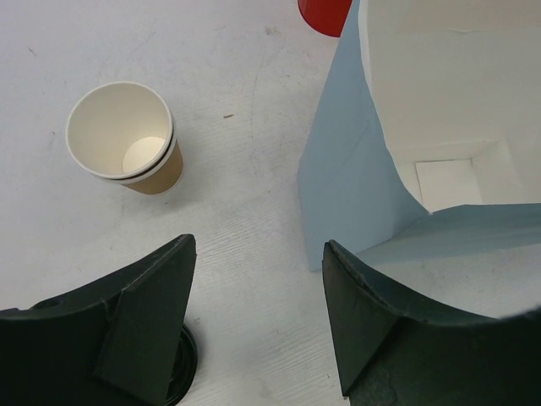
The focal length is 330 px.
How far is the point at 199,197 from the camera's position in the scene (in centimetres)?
37.0

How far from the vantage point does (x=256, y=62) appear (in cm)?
41.0

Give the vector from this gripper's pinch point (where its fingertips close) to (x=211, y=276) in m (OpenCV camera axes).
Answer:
(-0.055, 0.056, 0.202)

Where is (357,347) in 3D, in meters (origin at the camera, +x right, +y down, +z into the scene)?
(0.024, 0.037, 0.088)

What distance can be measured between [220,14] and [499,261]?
1.461 feet

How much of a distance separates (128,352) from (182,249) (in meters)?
0.049

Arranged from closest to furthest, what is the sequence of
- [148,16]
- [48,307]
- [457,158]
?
[48,307], [457,158], [148,16]

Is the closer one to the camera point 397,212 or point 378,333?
point 378,333

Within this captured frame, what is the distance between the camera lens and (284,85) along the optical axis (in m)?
0.404

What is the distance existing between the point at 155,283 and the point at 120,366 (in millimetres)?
26

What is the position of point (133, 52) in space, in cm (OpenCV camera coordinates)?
(-16.8, -19.0, 40.7)

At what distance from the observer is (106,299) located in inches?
3.02

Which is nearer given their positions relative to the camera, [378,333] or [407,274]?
[378,333]

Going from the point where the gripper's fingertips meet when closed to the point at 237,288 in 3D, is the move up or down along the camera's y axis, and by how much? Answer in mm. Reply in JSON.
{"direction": "down", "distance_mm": 69}

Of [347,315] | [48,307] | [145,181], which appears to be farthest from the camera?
[145,181]

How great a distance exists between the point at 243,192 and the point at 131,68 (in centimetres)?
20.9

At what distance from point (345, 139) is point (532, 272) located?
332 millimetres

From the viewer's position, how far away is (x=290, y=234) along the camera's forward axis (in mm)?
363

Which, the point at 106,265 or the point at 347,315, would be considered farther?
the point at 106,265

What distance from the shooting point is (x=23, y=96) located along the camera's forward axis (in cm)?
38.9

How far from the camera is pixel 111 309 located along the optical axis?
7.3 cm

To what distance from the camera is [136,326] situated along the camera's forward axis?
8.7 cm

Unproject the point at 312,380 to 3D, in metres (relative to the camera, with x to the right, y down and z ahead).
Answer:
(0.044, 0.174, 0.331)

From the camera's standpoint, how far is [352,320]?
0.094 metres

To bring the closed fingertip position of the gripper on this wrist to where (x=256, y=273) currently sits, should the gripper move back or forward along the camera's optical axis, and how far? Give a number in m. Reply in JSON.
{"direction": "forward", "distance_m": 0.204}

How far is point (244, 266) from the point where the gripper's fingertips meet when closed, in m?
0.211

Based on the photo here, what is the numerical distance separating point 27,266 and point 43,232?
3.9cm
